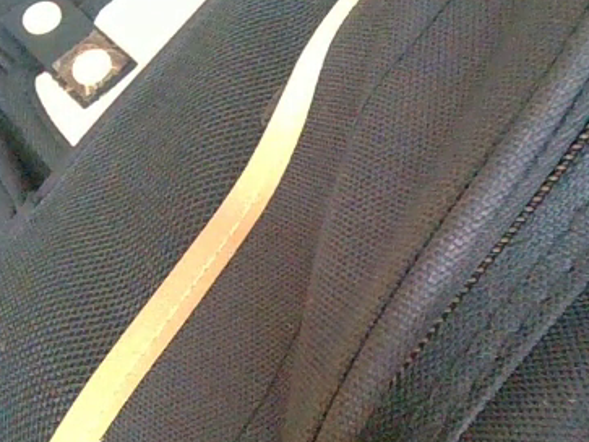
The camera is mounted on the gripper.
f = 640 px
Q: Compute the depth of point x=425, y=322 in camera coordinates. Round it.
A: 3 inches.
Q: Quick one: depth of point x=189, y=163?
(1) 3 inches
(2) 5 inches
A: 2
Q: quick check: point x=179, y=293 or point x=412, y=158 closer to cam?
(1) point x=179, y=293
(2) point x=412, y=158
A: 2
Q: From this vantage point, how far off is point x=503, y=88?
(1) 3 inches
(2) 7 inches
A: 1
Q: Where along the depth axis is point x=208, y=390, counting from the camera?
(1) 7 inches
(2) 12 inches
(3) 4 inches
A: 3
